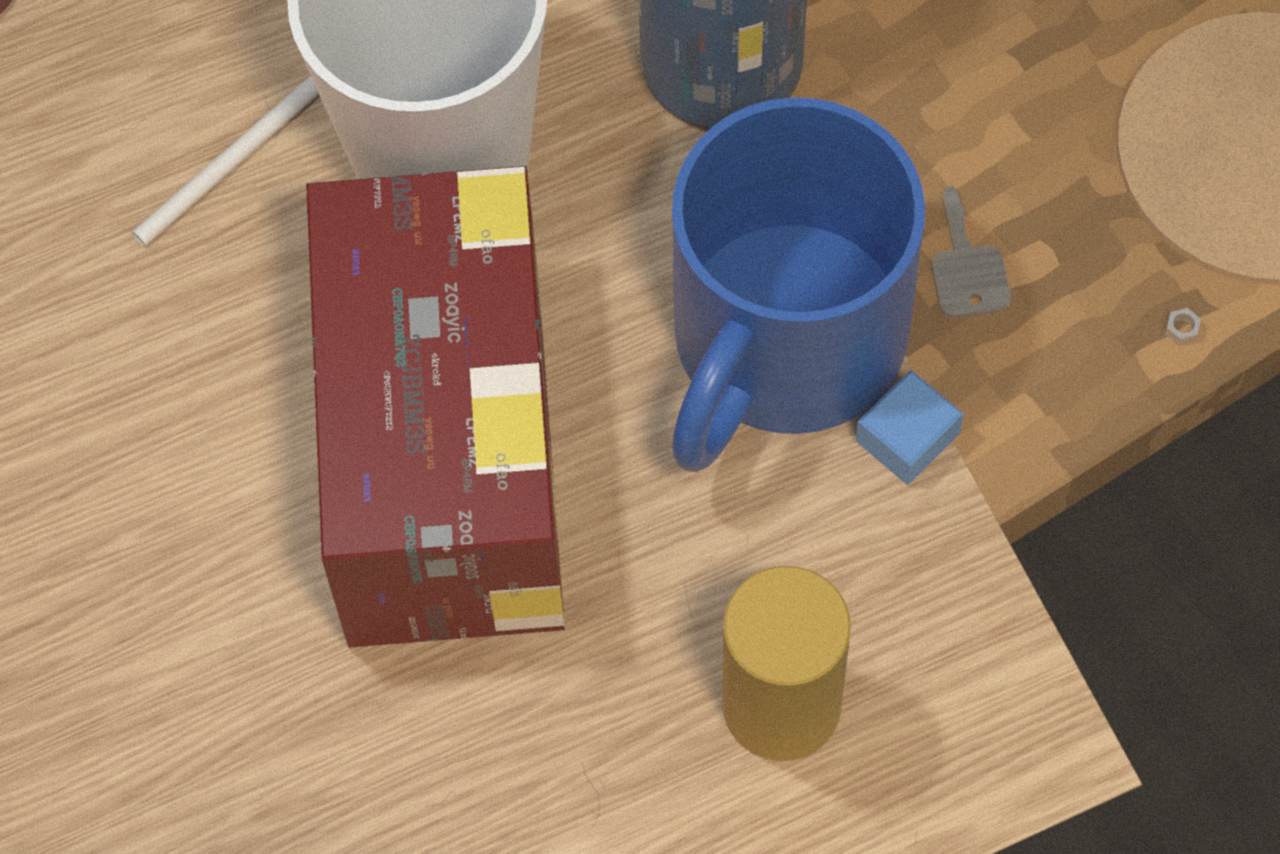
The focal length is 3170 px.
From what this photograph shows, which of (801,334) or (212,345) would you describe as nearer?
(801,334)

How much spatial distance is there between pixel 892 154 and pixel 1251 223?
0.462ft

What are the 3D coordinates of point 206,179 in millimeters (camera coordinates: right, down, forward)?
(-139, -79, 1015)

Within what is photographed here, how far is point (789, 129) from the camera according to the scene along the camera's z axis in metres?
0.95

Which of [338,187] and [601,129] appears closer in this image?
[338,187]

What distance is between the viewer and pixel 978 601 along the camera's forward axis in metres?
0.96

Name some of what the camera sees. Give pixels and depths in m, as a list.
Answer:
- nut [1185,317]: 0.994 m
- mug [793,247]: 1.003 m

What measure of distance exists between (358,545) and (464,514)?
0.03 m

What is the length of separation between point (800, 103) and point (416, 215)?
11.8 centimetres

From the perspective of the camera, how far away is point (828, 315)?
2.983 feet

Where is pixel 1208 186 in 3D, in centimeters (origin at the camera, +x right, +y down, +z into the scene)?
(18.1, -7.7, 101.1)

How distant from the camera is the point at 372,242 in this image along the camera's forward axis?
0.93m

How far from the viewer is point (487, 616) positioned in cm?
94.0

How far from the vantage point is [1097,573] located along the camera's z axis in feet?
5.51

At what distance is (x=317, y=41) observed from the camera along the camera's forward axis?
947 mm

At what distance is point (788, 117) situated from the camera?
94.3 cm

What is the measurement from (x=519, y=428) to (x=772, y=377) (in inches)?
3.41
